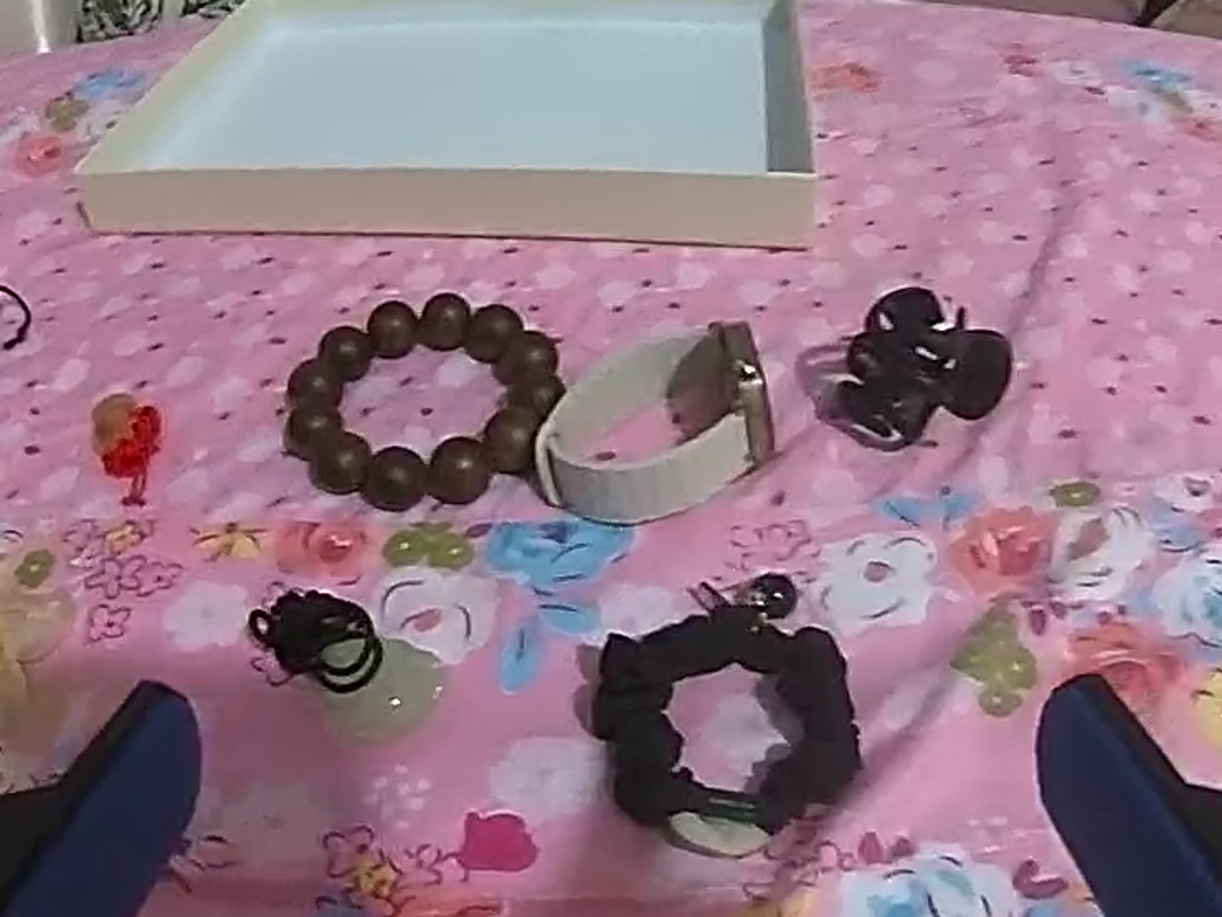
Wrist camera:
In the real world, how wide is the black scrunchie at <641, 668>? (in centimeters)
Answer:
5.9 cm
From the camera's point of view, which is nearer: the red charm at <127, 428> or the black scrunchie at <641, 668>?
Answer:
The black scrunchie
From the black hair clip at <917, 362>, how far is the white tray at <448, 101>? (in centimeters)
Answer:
30.9 cm
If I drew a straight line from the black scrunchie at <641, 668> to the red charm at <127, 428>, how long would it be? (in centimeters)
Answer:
20.4 cm
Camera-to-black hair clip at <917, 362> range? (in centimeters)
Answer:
30.5 cm
